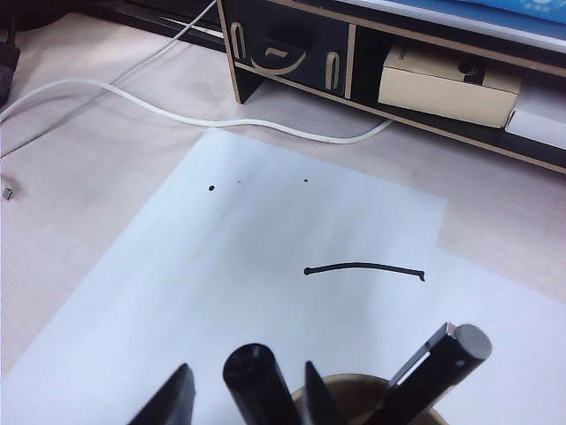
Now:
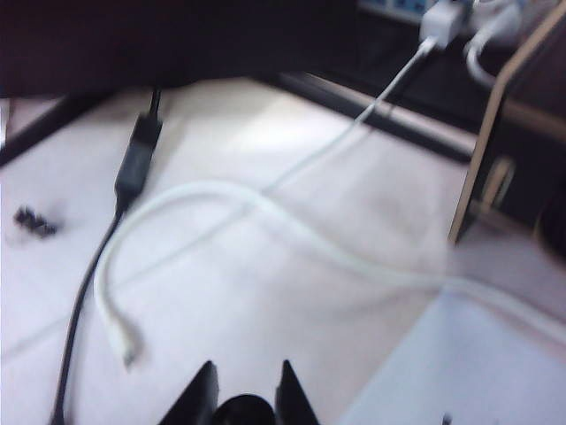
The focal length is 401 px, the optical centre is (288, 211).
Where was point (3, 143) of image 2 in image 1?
out of view
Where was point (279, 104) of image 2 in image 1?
[119, 33]
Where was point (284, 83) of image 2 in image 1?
[122, 20]
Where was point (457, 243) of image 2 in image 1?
[244, 101]
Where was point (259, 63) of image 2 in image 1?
out of view
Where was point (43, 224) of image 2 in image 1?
out of view
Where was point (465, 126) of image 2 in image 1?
hidden
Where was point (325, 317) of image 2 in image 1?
[155, 151]
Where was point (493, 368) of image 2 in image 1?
[258, 158]
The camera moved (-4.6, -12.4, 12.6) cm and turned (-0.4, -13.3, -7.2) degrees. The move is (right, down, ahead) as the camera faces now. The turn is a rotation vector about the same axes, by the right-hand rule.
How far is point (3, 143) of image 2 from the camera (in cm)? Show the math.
Match in image 1: out of view, so can't triangulate
Depth by eye: about 37.5 cm
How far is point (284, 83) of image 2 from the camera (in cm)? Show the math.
Match in image 1: (122, 20)
Lens distortion: small
Corrected for the turn = (122, 20) rotated by (0.4, 13.3, 7.2) degrees = (246, 15)
Disparity in y = 15 - 83 = -68 px
Pixels from centre = 15 - 211 = -196 px
Depth = (focal length * move down - pixels from centre * move ahead) / disparity = (401 * (-12.4) - (-196) * 12.6) / (-68) = (-4972.4 - (-2469.6)) / (-68) = -2502.8 / (-68) = 36.8 cm
